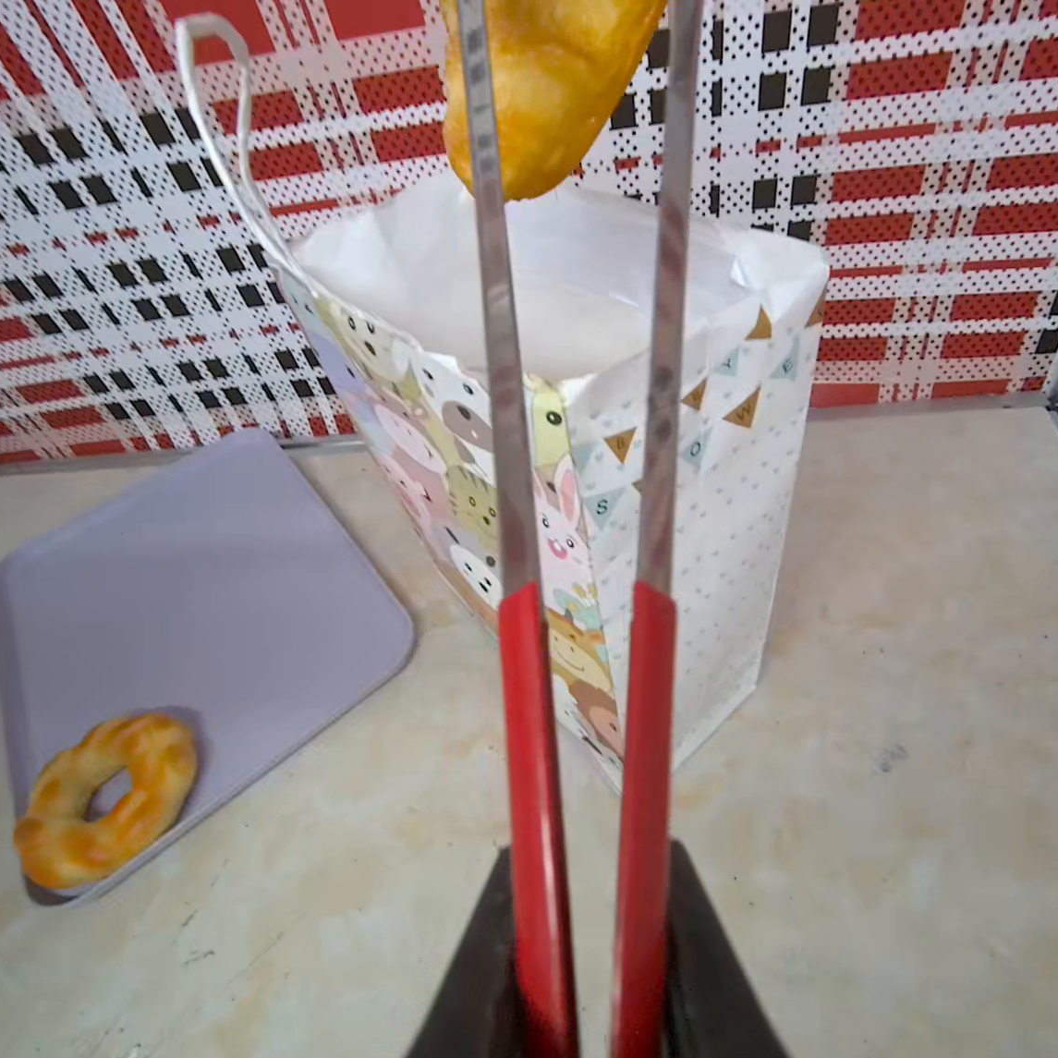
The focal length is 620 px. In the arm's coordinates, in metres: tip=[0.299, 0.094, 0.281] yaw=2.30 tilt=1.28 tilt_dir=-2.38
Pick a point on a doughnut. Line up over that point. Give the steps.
Doughnut: pixel (71, 848)
Where the gripper would land: (585, 896)
Gap right in the image ~ -0.342 m
Gap up in the image ~ 0.122 m
Image right, in the arm's axes = (cos(yaw), sin(yaw)) = (cos(2.30), sin(2.30)) = (-0.666, 0.746)
Image up, in the arm's axes = (-sin(yaw), cos(yaw)) = (-0.746, -0.666)
Move = gap right * image right + gap up * image up = -0.342 * (-0.666, 0.746) + 0.122 * (-0.746, -0.666) = (0.137, -0.336) m
New position = tip + move = (0.299, 0.094) + (0.137, -0.336) = (0.436, -0.242) m
Distance to move = sqrt(0.137**2 + (-0.336)**2) = 0.363 m
Lined up before moving (within 0.02 m)? 0.363 >= 0.02, so no
